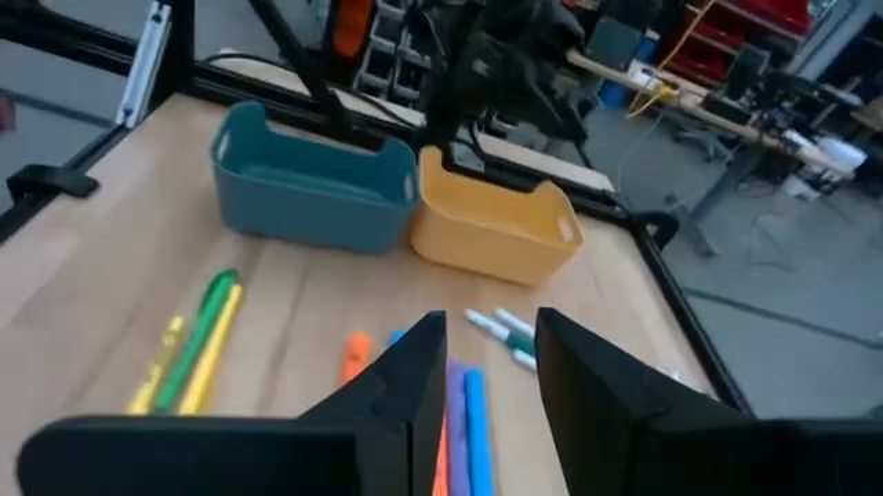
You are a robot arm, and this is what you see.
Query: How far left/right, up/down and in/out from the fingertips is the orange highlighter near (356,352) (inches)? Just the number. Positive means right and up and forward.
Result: [-3.4, -6.3, +9.0]
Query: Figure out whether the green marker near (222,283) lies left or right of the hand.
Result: left
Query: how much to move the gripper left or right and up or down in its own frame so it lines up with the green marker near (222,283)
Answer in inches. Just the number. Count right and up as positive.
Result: [-8.1, -4.2]
